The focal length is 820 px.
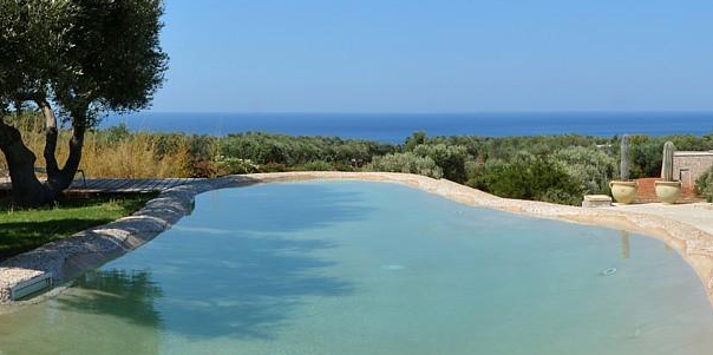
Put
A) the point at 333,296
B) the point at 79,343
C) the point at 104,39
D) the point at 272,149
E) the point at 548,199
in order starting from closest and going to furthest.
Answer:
the point at 79,343, the point at 333,296, the point at 104,39, the point at 548,199, the point at 272,149

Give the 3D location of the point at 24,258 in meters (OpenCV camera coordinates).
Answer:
(-3.54, 0.86, 8.78)

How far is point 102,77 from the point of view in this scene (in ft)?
41.9

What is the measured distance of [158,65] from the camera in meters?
14.3

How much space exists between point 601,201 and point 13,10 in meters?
9.59

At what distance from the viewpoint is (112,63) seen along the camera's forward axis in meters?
12.7

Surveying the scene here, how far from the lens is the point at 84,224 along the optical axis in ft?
37.1

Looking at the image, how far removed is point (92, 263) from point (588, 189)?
1190 centimetres

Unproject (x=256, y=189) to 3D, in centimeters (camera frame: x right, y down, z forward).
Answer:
(-216, 24, 1780)

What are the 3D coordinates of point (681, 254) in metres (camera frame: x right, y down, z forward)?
(3.98, 0.92, 10.28)

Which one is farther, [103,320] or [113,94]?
[113,94]

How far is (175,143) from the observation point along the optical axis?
2034 centimetres

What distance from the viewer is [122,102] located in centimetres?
1344

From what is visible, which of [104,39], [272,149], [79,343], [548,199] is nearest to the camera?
[79,343]

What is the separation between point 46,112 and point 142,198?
2.25 m

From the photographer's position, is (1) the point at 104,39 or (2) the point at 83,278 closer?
(2) the point at 83,278

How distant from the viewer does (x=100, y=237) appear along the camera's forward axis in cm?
1031

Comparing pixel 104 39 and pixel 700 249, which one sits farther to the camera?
pixel 104 39

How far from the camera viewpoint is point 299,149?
25.2m

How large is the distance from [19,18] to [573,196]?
10.9 meters

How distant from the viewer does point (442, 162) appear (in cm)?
2248

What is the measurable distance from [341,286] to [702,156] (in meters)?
11.5

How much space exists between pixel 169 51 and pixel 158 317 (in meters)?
7.94
